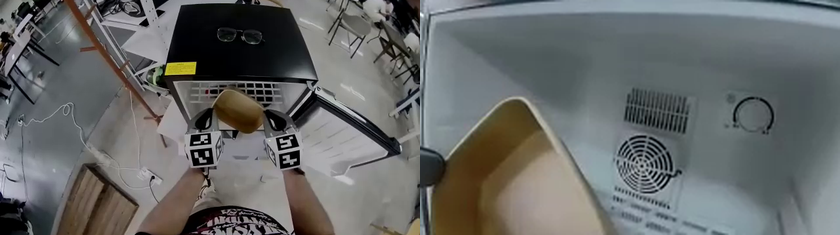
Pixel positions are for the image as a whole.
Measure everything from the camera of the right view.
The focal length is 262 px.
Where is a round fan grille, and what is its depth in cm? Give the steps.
Pixel: (647, 166)
Opposite edges: (623, 143), (666, 186)
Size in the image = sqrt((666 - 623)^2 + (186 - 143)^2) = 61 px
Actual size ≈ 8.2 cm
Depth = focal length * actual size / size in the image = 262 * 8.2 / 61 = 35.2 cm
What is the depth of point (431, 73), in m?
0.249
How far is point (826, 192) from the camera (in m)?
0.133
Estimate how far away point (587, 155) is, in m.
0.402
